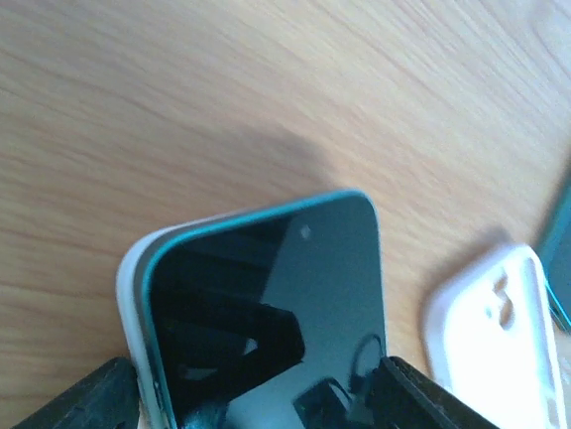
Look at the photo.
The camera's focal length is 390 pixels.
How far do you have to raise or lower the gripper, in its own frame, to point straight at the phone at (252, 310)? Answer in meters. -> Just 0.012m up.
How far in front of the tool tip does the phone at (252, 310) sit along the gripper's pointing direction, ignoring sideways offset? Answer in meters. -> About 0.013m along the axis.
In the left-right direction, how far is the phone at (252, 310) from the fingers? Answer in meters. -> From here, 0.001m left.
